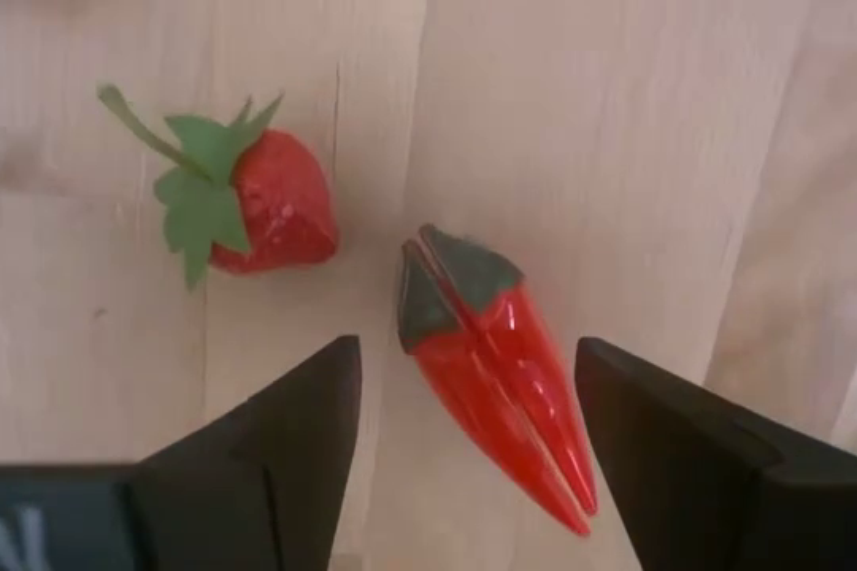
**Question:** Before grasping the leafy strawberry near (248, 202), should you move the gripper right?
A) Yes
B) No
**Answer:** B)

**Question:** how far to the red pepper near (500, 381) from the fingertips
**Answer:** 1.0 cm

